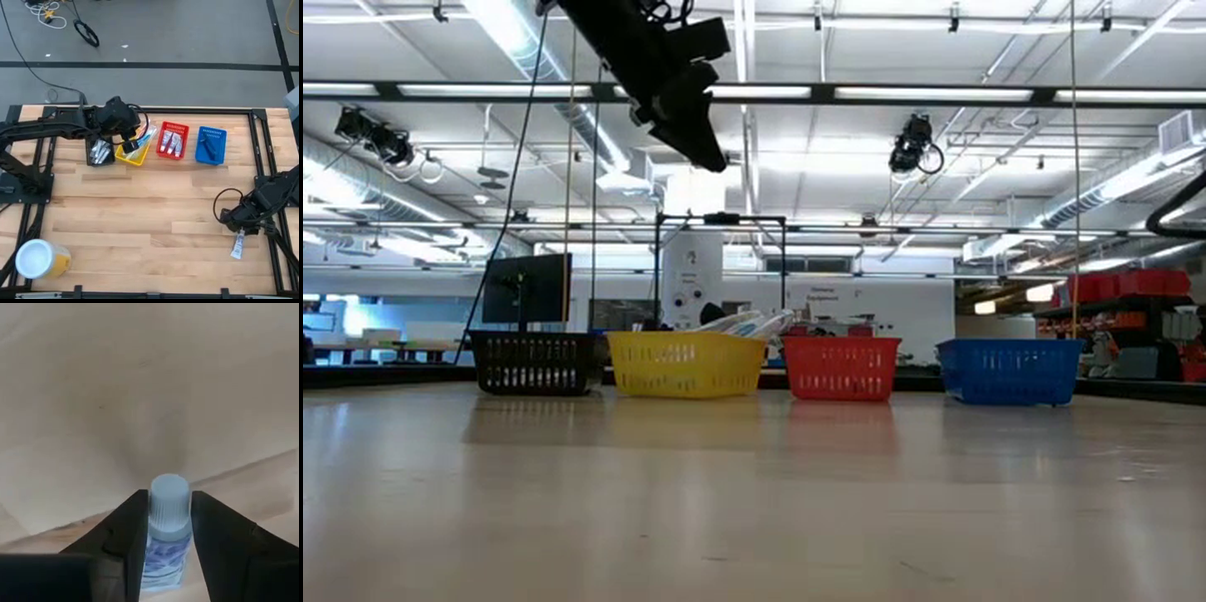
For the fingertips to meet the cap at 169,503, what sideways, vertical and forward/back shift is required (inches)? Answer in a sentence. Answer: To bring the fingertips to the cap at 169,503, the gripper must move 0.1 inches to the left, 0.0 inches down and 0.1 inches back.
